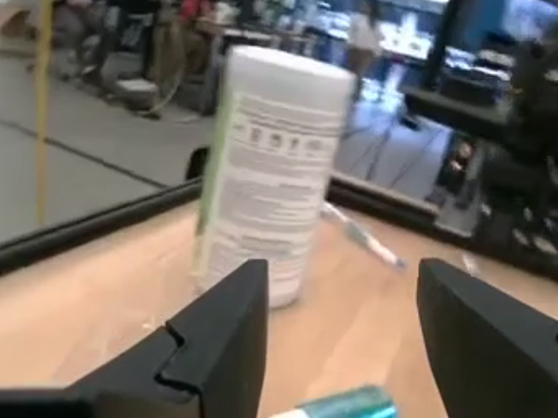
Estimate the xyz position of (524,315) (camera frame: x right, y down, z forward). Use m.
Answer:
(0.036, 0.016, 0.078)

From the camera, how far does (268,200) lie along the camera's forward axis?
428 millimetres

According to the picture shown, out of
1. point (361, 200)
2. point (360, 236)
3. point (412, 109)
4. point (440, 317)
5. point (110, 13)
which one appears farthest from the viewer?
point (110, 13)

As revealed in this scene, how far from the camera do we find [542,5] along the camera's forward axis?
1363 mm

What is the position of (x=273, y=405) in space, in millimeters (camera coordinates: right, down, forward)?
(-4, 131, 360)

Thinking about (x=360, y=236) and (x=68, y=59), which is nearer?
(x=360, y=236)

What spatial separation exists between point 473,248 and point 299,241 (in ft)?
1.210

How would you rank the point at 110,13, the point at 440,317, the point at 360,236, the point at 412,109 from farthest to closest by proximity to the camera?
1. the point at 110,13
2. the point at 412,109
3. the point at 360,236
4. the point at 440,317

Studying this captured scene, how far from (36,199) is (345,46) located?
3479 millimetres

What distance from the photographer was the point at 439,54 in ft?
4.310

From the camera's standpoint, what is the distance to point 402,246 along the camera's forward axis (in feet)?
2.268

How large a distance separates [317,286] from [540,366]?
0.475 m

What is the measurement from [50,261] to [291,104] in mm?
250

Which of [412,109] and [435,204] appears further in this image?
[412,109]

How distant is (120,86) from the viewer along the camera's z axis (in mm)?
4527

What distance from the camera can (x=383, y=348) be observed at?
455 mm

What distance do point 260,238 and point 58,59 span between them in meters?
5.057

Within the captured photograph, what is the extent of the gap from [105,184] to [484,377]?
3014 millimetres

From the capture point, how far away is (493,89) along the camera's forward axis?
1253 mm

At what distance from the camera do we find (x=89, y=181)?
292.5cm

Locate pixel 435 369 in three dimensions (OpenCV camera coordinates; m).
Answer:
(0.029, 0.029, 0.097)

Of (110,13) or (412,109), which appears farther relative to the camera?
(110,13)

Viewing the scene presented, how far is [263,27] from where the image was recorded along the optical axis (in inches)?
206.21
